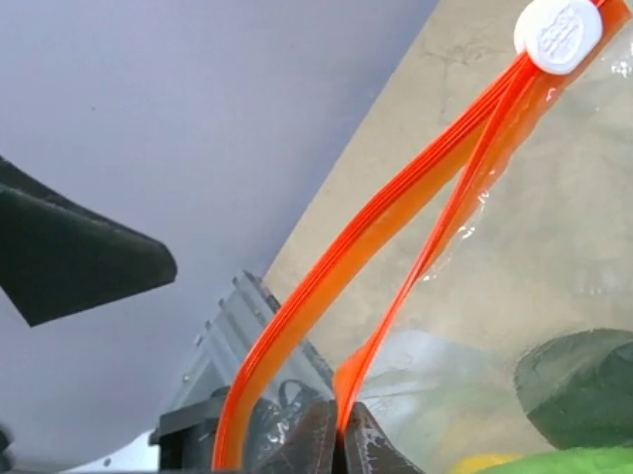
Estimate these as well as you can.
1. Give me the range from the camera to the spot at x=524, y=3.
20.4 inches
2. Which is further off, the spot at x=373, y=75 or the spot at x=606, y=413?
the spot at x=373, y=75
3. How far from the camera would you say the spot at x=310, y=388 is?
20.0 inches
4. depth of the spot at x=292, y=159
25.5 inches
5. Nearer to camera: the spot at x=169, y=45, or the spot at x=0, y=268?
the spot at x=0, y=268
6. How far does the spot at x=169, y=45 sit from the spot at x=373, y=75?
8.2 inches
